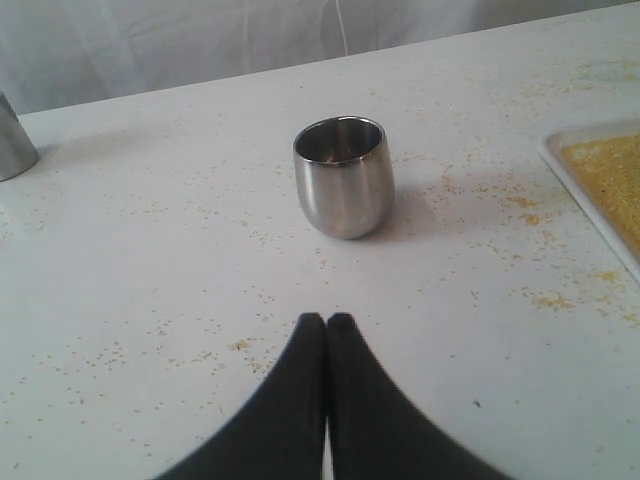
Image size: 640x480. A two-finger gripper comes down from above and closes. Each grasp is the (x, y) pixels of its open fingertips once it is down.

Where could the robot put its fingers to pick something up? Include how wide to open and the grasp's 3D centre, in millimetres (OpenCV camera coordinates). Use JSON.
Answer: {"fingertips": [[283, 183], [403, 165]], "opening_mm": 90, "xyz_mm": [19, -32, 366]}

